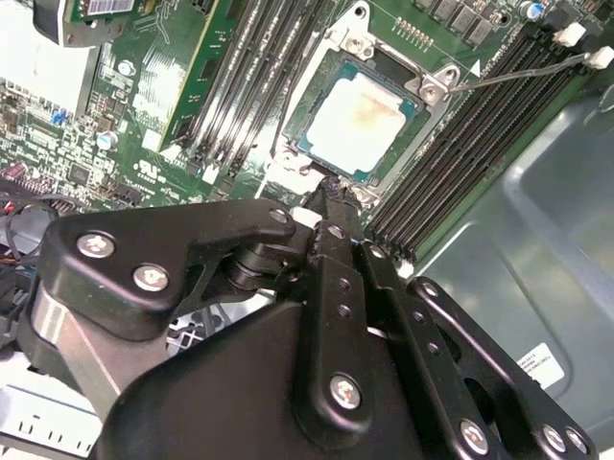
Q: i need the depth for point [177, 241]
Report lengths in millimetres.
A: 81
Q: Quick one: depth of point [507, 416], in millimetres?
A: 88
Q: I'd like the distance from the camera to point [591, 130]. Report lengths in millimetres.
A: 186
